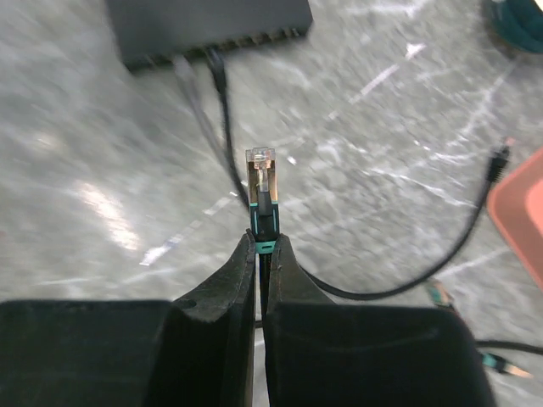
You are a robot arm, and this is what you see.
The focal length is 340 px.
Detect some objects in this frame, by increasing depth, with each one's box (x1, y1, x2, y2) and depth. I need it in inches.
pink plastic tray: [487, 148, 543, 290]; 11.6 in
black audio cable: [174, 49, 543, 356]; 12.0 in

